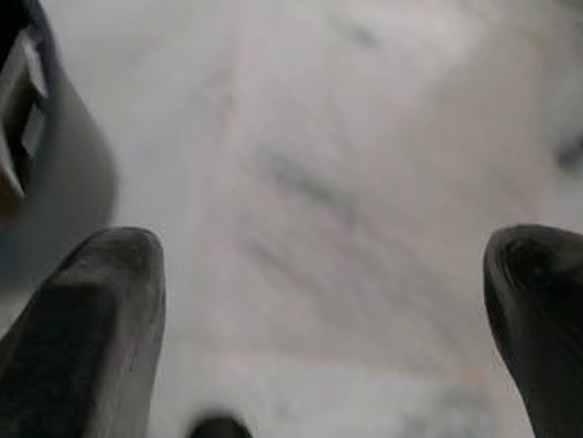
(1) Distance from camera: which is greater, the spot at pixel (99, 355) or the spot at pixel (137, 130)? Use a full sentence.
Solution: Depth comparison of the spot at pixel (99, 355) and the spot at pixel (137, 130): the farther is the spot at pixel (137, 130).
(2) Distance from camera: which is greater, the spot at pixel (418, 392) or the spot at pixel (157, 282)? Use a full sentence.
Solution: Depth comparison of the spot at pixel (418, 392) and the spot at pixel (157, 282): the farther is the spot at pixel (418, 392).
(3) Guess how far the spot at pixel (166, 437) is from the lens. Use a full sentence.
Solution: From the lens, the spot at pixel (166, 437) is about 0.64 meters away.
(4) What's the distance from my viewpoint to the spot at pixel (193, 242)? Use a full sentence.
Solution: Along the camera's viewing axis, the spot at pixel (193, 242) is 0.66 meters out.
